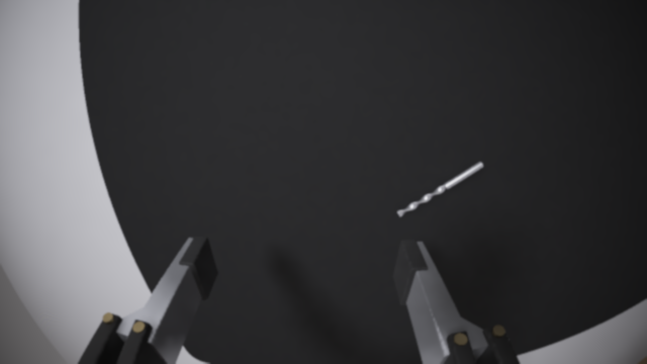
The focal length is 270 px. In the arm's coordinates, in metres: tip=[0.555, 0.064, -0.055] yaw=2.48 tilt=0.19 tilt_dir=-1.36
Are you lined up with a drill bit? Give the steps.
Drill bit: pixel (444, 187)
Going straight down, the gripper lands at: (318, 218)
Offset right in the image: about 0.072 m
Offset up in the image: about 0.025 m
Image right, in the arm's axes = (cos(yaw), sin(yaw)) = (cos(2.48), sin(2.48)) = (-0.789, 0.614)
Image up, in the arm's axes = (-sin(yaw), cos(yaw)) = (-0.614, -0.789)
Move = offset right * image right + offset up * image up = 0.072 * (-0.789, 0.614) + 0.025 * (-0.614, -0.789) = (-0.072, 0.024) m
Target = tip + move = (0.555, 0.064) + (-0.072, 0.024) = (0.483, 0.088) m
Distance to move = sqrt((-0.072)^2 + 0.024^2) = 0.076 m
Lined up (within 0.02 m)? 0.076 >= 0.02, so no
